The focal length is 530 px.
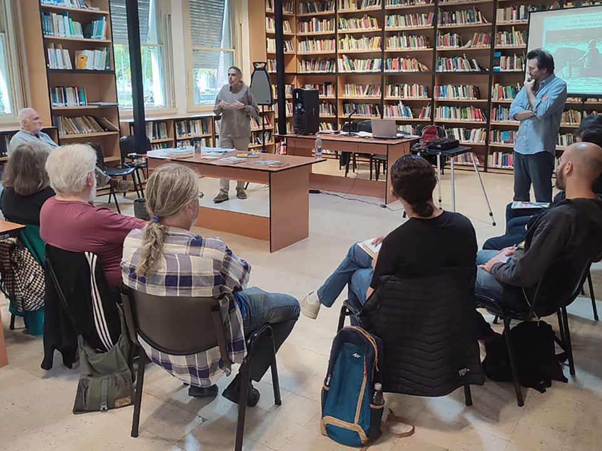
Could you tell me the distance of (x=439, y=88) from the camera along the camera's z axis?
28.0 feet

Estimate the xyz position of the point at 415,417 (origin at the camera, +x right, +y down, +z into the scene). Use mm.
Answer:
(491, 824, 2265)

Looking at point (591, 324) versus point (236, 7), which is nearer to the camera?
point (591, 324)

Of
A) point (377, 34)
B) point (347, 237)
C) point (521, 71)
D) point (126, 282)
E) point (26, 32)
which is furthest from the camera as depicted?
point (377, 34)

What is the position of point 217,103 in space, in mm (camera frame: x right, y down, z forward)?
(-1007, -1480, 6475)

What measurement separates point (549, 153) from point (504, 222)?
41.9 inches

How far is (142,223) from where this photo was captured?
7.98 feet

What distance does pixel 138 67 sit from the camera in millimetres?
6569

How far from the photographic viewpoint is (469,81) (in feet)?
27.7

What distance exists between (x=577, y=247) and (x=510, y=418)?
773 mm

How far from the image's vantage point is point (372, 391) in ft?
6.60

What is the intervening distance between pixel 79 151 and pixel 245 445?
58.7 inches

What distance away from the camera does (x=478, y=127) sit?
843 centimetres

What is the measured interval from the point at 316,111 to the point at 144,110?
2.32 metres

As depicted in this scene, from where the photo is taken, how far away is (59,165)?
2.40 meters

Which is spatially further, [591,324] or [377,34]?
[377,34]

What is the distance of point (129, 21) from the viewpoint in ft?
20.6

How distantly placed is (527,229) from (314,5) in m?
8.29

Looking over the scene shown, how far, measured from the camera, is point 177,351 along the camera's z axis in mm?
1913

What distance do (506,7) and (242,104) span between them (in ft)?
14.3

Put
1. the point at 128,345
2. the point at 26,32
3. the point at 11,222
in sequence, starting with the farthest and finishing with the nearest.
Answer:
1. the point at 26,32
2. the point at 11,222
3. the point at 128,345

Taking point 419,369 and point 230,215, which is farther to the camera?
point 230,215

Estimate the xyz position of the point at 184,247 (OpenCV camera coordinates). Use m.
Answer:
(-0.40, 0.08, 1.84)
